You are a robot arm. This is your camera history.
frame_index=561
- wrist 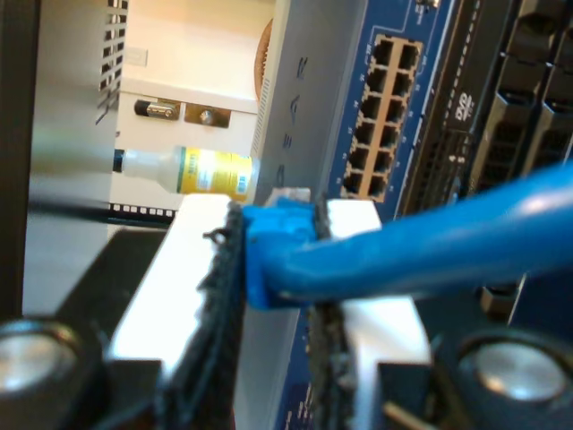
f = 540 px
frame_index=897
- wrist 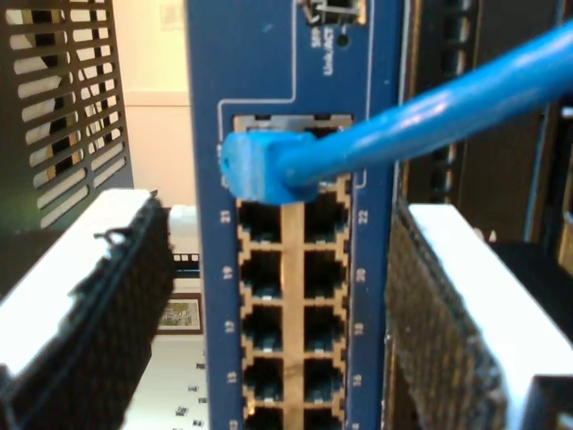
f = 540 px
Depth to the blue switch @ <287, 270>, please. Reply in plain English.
Roughly 13 centimetres.
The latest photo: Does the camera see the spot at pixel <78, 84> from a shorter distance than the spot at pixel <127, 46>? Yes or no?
yes
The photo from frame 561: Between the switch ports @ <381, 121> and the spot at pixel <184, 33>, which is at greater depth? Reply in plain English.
Probably the spot at pixel <184, 33>.
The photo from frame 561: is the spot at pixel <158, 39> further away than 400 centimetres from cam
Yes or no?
no
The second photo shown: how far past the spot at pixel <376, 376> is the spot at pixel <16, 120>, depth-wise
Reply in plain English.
Depth difference is 18 centimetres.
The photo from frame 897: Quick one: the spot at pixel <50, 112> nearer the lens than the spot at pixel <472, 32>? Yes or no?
no
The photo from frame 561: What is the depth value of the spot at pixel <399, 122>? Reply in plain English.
Approximately 29 centimetres.
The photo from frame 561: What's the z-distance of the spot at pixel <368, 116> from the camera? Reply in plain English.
Estimated at 29 centimetres.
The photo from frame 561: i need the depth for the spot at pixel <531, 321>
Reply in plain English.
I'd say 32 centimetres.
